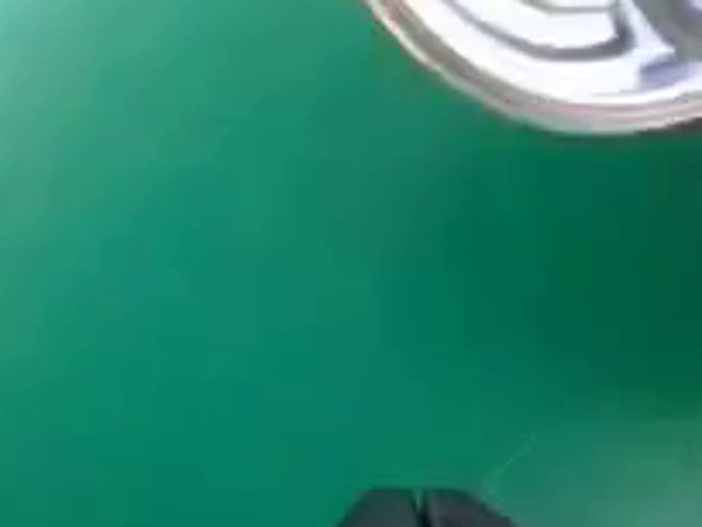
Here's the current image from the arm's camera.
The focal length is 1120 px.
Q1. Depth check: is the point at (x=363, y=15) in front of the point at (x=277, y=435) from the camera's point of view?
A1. nope

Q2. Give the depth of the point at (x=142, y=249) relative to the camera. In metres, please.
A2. 0.183 meters

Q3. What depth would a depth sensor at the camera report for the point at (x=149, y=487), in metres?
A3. 0.158 meters

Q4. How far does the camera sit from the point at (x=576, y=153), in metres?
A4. 0.188 meters

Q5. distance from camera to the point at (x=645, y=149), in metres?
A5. 0.187 meters

